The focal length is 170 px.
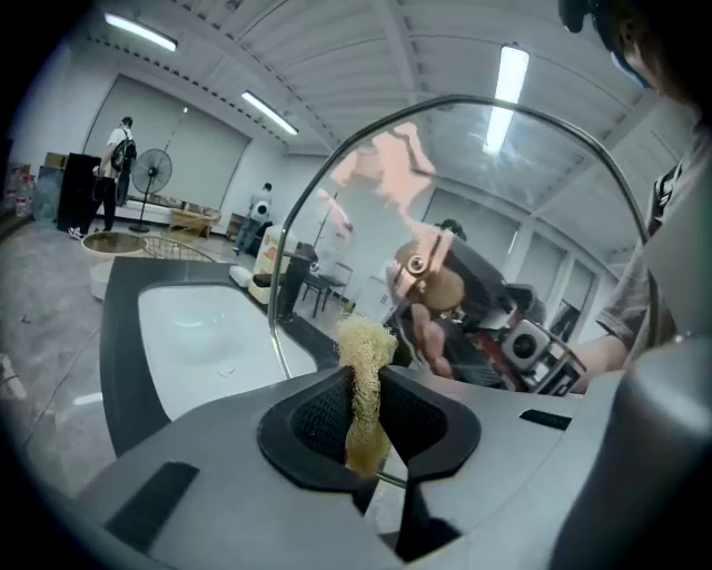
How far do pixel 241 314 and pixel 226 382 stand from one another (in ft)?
0.598

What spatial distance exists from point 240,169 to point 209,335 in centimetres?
479.8

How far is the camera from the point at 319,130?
248.1 cm

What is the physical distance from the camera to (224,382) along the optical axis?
0.309 metres

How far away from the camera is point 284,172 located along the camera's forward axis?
12.214 ft

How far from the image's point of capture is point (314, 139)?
119.93 inches

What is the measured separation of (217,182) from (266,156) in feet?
4.589

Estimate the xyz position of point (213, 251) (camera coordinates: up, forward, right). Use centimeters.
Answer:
(60.3, 247.0, -272.2)

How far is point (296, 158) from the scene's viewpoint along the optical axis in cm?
360.8

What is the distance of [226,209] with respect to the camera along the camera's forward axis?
3.319 metres

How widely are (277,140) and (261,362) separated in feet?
17.642

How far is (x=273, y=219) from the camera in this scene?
375.8cm

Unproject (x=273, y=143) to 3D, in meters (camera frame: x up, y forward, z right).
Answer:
(3.683, 3.336, -2.314)

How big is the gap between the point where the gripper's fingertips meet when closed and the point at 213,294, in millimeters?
546

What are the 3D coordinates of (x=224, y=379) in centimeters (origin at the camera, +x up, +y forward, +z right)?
(-23.5, 31.4, -33.9)

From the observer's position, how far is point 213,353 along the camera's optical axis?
331 millimetres

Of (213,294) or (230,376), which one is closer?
(230,376)

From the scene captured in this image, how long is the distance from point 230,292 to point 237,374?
26.3 cm

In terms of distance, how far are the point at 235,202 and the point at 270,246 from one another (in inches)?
180.74

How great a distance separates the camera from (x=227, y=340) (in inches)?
14.14

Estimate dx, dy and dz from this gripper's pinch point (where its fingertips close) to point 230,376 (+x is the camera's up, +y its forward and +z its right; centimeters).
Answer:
(-17.7, 21.4, -33.2)
